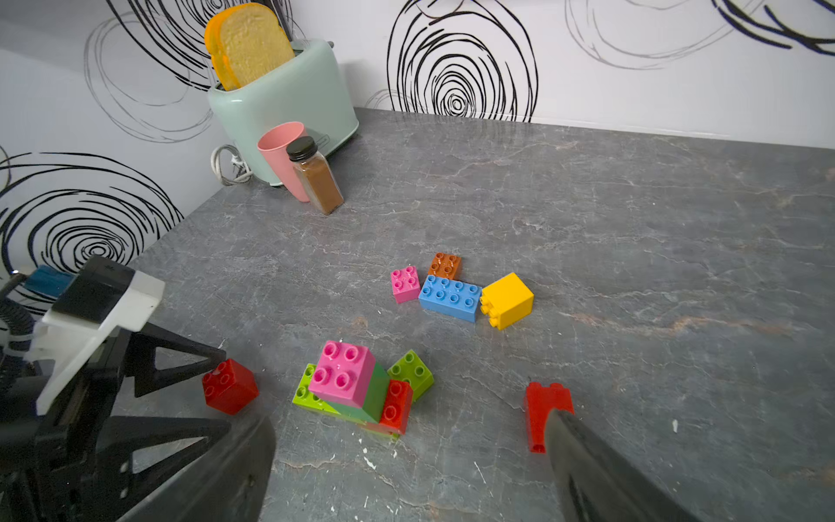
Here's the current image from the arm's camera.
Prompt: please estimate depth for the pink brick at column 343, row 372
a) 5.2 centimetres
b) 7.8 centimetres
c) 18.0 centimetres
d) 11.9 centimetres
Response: c

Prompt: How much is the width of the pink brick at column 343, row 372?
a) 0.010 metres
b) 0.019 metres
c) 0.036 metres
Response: c

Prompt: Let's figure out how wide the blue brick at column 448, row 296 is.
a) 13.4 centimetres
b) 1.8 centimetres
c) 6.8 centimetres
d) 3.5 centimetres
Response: d

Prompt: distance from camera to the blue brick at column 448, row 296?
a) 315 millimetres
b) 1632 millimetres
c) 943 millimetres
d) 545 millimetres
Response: a

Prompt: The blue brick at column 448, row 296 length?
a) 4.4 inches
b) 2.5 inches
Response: b

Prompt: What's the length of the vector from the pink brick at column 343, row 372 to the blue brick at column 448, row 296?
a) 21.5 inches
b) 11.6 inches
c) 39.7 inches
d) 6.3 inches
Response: d

